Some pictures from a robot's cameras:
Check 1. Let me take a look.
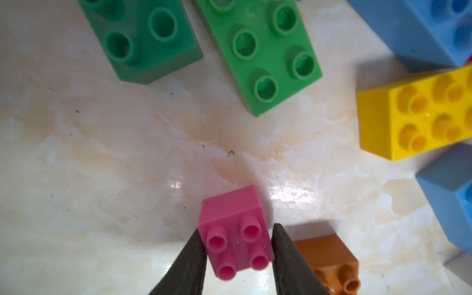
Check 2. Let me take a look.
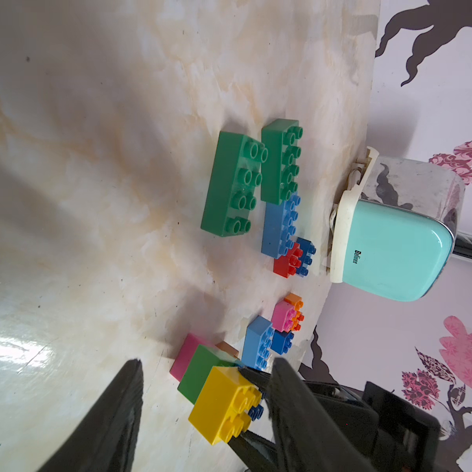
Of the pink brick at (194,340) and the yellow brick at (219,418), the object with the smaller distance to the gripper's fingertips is the yellow brick.
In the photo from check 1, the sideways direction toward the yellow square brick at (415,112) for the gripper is right.
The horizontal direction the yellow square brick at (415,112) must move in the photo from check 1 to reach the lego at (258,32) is left.
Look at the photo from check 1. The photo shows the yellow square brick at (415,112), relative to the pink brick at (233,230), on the right.
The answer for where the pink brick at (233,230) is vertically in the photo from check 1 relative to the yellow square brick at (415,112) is down.
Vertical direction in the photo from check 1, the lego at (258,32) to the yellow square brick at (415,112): down.
